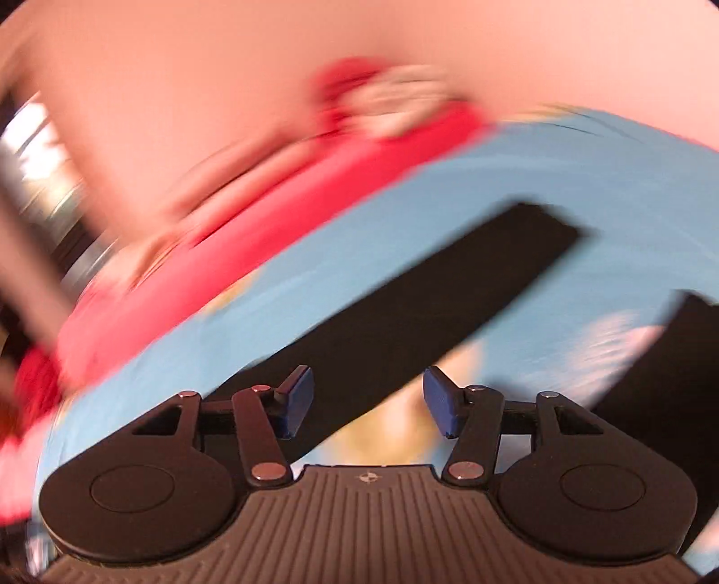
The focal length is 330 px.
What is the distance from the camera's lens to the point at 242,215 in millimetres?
918

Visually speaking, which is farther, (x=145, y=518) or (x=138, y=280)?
(x=138, y=280)

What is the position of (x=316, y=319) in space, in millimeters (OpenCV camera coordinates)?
(-45, 25, 311)

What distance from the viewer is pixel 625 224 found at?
206 millimetres

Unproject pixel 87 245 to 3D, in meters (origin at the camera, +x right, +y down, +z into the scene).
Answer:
(-1.687, -0.285, 1.514)

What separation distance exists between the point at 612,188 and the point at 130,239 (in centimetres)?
186.7

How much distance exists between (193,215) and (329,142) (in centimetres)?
53.9

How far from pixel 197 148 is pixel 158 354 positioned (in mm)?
1205

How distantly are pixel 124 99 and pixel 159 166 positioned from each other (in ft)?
1.316

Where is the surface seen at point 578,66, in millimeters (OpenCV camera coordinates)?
(395, -419, 422)

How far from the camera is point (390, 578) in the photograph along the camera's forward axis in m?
0.033

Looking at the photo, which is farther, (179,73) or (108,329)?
(179,73)

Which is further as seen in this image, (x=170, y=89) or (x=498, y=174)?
(x=170, y=89)

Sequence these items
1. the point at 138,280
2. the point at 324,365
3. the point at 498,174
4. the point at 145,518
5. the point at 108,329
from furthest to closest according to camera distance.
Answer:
the point at 138,280 → the point at 108,329 → the point at 498,174 → the point at 324,365 → the point at 145,518

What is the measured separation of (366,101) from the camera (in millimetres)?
864

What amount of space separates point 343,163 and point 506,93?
47.7 cm

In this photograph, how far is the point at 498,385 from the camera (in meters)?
0.178

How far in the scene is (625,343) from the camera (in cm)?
15.0

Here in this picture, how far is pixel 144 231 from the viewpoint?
55.58 inches

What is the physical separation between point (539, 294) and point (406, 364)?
0.340 ft

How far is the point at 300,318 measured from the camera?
12.79 inches

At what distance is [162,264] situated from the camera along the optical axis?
1017 mm

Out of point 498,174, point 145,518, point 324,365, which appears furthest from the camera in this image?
point 498,174
